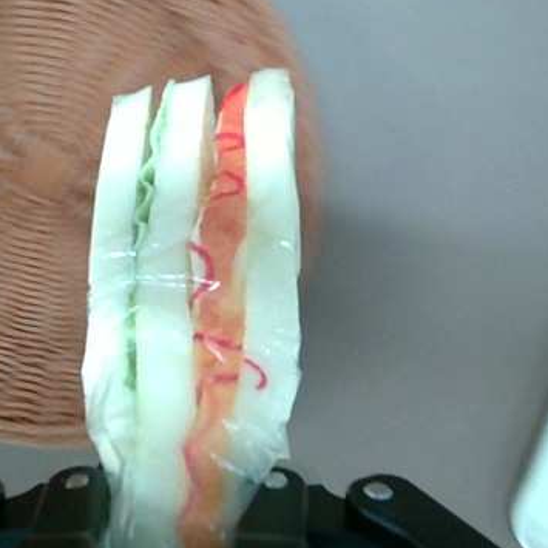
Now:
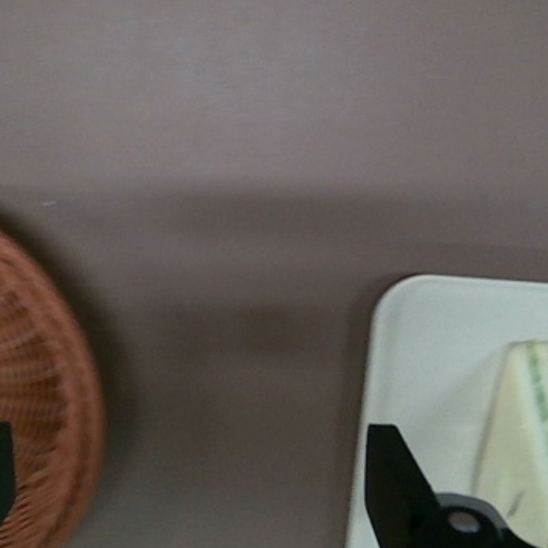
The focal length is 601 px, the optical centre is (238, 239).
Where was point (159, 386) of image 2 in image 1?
[353, 231]
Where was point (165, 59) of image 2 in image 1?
out of view
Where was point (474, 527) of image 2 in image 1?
on the gripper
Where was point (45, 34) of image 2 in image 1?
out of view
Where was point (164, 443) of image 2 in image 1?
[341, 302]
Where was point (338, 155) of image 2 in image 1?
out of view
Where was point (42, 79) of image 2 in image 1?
out of view
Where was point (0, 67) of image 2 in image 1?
out of view
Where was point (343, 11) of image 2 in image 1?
out of view
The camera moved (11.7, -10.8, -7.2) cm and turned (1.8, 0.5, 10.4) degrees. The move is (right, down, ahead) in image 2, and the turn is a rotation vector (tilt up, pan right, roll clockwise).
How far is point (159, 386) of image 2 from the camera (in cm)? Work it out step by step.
In image 1: (353, 231)
Lens distortion: small
With the camera's turn undone = (353, 231) rotated by (-1.8, -0.5, -10.4) degrees = (346, 230)
Parallax in x = 346 − 159 = 187 px
Pixels from centre = 346 − 238 = 108 px
Depth = (focal length × move right − pixels from centre × move ahead) / parallax = (601 × 11.7 − 108 × (-7.2)) / 187 = (7031.7 − (-777.6)) / 187 = 7809.3 / 187 = 41.8 cm
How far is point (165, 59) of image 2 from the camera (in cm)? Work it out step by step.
In image 1: out of view, so can't triangulate
Estimated depth ≈ 37.9 cm
